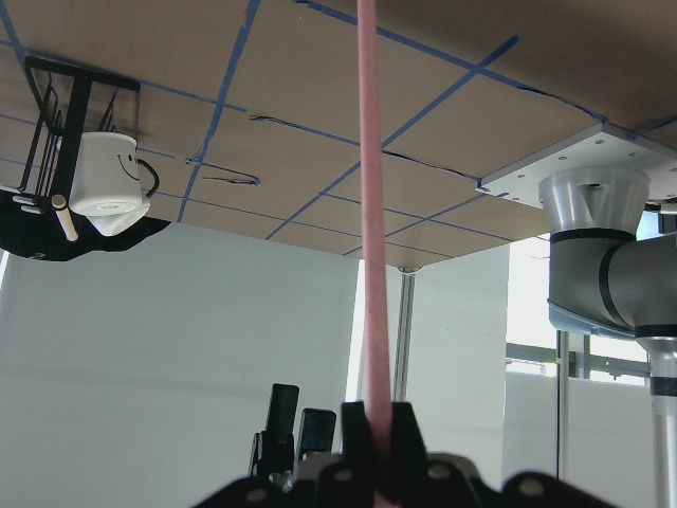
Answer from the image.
Judging from the image, how far is pixel 367,104 from pixel 179,86?
[A] 52.4 centimetres
[B] 106.7 centimetres
-> [A]
What's the z-distance of pixel 52,292 from the camera?
[A] 119.6 centimetres
[B] 664.7 centimetres
[C] 375.2 centimetres
[D] 211.8 centimetres
-> [D]
Tell me the distance from the camera to pixel 303,457.
[A] 236.0 centimetres
[B] 33.7 centimetres
[C] 123.3 centimetres
[D] 64.4 centimetres
-> [B]
Where along the depth axis is pixel 312,356, counting from the camera?
[A] 138.8 centimetres
[B] 244.9 centimetres
-> [B]
From where this photo was taken, how far away is pixel 160,329?
[A] 104.3 centimetres
[B] 223.9 centimetres
-> [B]
Straight-line distance, pixel 160,329 to pixel 312,356?
[A] 149.9 centimetres
[B] 35.6 centimetres
[C] 73.1 centimetres
[D] 17.4 centimetres
-> [C]
Quick one: depth of pixel 367,104?
[A] 3.8 centimetres
[B] 17.6 centimetres
[C] 38.0 centimetres
[D] 8.1 centimetres
-> [B]
Estimate depth: pixel 179,86.
[A] 34.2 centimetres
[B] 114.8 centimetres
[C] 62.6 centimetres
[D] 210.3 centimetres
-> [C]
